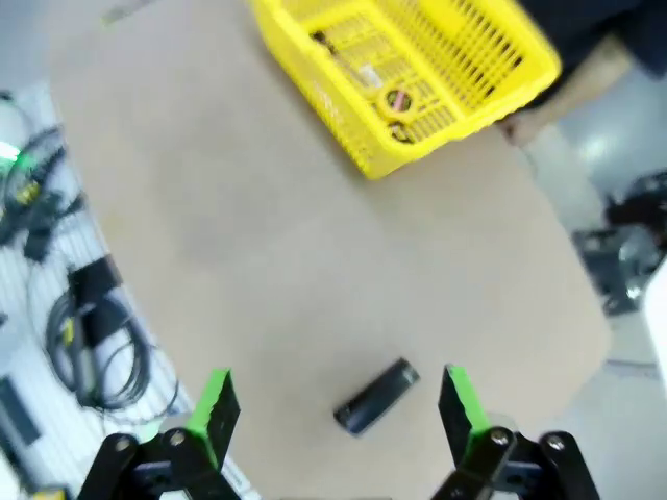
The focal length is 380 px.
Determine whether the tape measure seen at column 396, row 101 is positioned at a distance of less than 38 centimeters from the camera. nope
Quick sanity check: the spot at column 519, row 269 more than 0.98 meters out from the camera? nope
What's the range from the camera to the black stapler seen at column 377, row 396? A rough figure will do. 43 centimeters
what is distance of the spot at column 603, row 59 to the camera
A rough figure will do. 48 centimeters
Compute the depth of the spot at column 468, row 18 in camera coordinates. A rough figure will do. 40 centimeters
